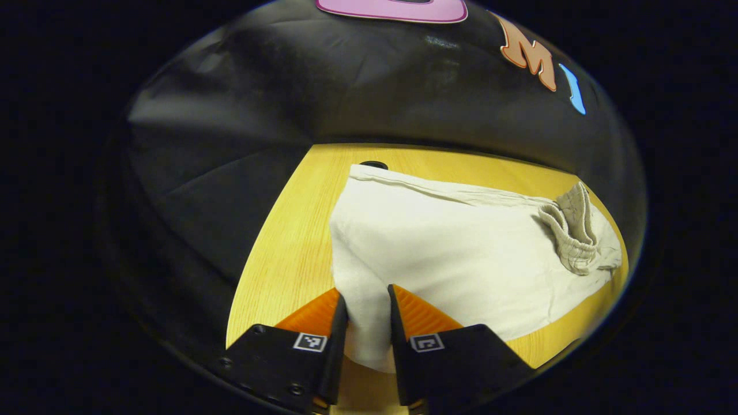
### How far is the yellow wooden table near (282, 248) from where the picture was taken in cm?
20.0 centimetres

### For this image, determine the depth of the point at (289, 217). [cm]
24.0 centimetres

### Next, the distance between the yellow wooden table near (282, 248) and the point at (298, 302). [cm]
7.9 centimetres

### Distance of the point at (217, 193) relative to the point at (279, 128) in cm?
22.2 centimetres

